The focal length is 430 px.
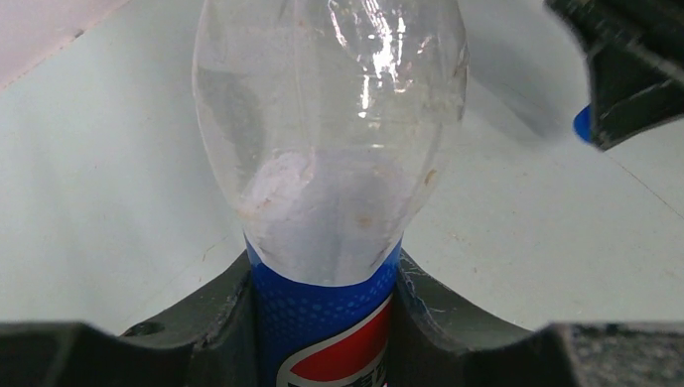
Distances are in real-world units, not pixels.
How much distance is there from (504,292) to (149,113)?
39.8cm

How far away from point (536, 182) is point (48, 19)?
2.015ft

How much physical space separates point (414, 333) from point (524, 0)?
424 millimetres

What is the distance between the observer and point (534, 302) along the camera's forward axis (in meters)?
0.296

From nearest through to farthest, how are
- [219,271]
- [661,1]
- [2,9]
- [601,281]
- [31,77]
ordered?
[661,1]
[601,281]
[219,271]
[2,9]
[31,77]

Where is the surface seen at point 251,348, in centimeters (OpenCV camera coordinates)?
(-1.9, 3.3, 9.1)

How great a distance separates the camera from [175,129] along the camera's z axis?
44.5 cm

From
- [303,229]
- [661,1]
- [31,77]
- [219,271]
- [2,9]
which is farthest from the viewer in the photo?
[31,77]

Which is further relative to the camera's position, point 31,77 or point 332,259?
point 31,77

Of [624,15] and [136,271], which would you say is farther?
[136,271]

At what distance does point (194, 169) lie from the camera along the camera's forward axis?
0.416 meters

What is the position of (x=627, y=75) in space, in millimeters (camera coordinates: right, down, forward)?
(160, -66, 239)

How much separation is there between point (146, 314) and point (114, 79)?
0.980ft

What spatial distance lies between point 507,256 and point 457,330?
0.264 m

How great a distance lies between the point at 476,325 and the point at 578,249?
0.892 ft

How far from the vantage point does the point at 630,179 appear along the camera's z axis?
1.036 feet

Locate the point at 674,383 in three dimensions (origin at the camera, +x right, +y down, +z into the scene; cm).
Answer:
(2.4, 1.4, 3.1)

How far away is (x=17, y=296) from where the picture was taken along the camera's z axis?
40.2 centimetres

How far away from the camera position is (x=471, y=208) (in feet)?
1.098

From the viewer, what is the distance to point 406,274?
0.346 feet

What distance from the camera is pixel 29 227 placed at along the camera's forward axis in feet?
1.429

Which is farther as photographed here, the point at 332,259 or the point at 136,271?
the point at 136,271

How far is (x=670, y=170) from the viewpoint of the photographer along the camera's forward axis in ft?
1.023
